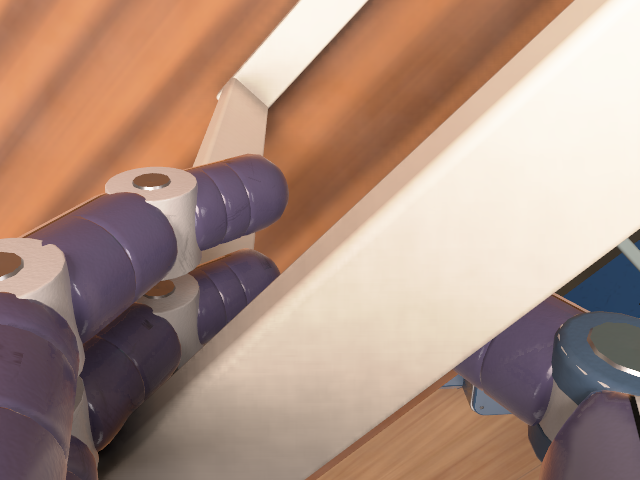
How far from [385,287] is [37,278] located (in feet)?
0.15

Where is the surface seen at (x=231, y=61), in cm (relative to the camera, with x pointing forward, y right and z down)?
(34.3, -5.3, -10.8)

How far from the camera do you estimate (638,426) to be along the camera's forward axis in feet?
0.22

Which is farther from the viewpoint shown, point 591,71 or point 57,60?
point 57,60

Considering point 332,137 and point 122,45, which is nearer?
point 122,45

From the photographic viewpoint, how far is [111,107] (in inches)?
13.88

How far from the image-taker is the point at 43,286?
7.2cm

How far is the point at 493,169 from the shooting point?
0.07 meters

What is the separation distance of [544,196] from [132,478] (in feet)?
0.25

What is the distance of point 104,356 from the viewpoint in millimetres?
96

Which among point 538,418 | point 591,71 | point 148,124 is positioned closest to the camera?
point 591,71

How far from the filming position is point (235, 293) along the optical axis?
0.393ft

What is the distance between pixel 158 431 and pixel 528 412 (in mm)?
57

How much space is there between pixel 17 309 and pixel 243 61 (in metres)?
0.30

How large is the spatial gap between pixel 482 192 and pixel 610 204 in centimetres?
1.7

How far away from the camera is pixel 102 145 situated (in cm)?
36.4

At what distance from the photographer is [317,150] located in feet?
1.22

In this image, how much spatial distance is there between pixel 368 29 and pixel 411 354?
11.48 inches

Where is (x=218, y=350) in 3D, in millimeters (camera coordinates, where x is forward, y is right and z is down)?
(85, -15, 17)

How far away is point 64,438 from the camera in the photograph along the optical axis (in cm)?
6.1

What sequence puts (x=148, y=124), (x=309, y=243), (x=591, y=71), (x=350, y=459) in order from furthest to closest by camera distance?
(x=350, y=459)
(x=309, y=243)
(x=148, y=124)
(x=591, y=71)

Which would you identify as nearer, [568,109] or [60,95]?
[568,109]

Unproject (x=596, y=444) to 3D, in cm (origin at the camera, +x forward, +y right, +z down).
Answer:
(6.8, 3.3, 2.4)
